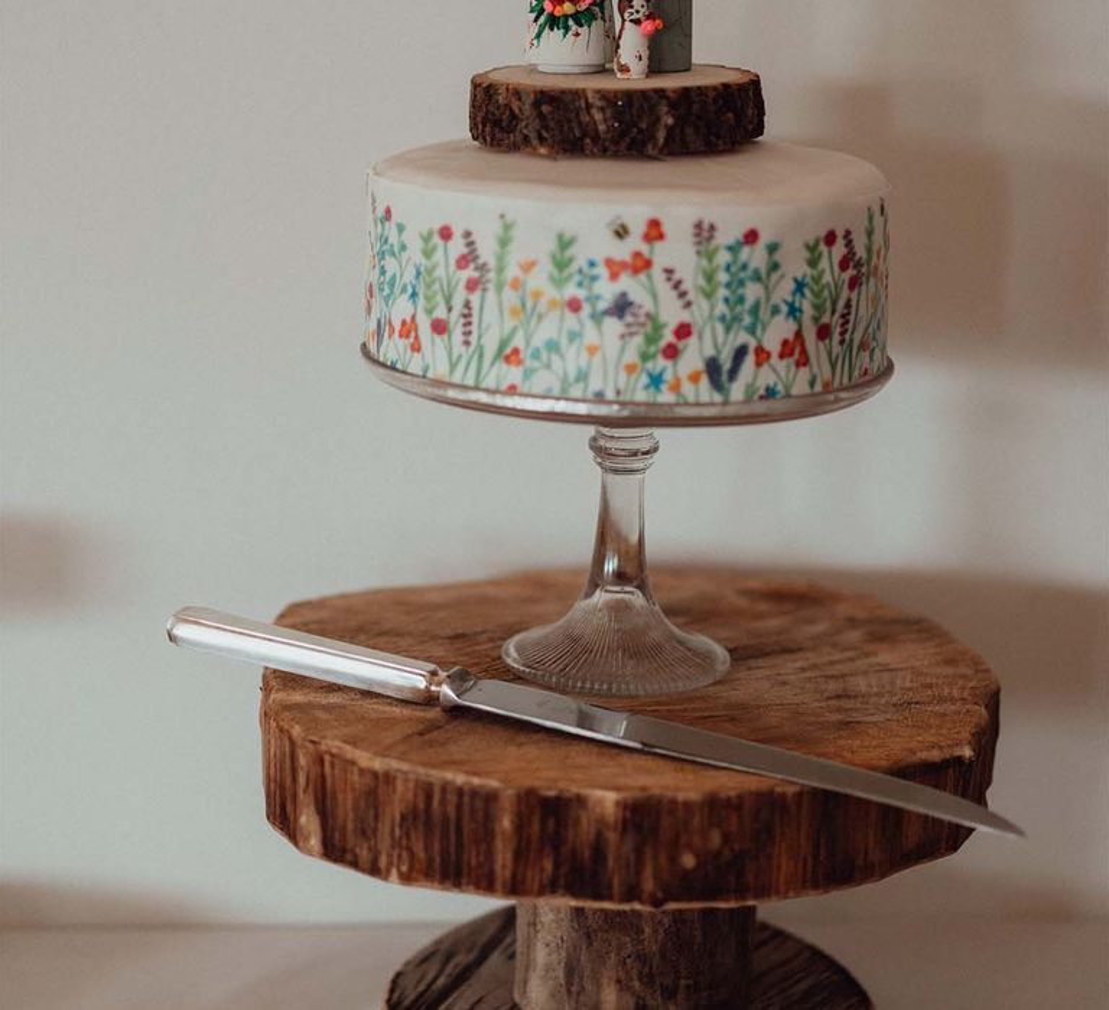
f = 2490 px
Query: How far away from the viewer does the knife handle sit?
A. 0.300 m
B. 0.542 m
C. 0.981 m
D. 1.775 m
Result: C
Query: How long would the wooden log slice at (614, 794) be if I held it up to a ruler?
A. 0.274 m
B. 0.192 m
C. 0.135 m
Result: A
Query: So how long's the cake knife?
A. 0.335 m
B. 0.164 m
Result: A
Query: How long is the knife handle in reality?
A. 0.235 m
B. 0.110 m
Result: B
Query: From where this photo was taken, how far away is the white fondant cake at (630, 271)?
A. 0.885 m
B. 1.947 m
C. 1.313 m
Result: A
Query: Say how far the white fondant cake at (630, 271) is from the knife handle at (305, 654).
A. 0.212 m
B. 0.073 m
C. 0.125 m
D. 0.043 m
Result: A
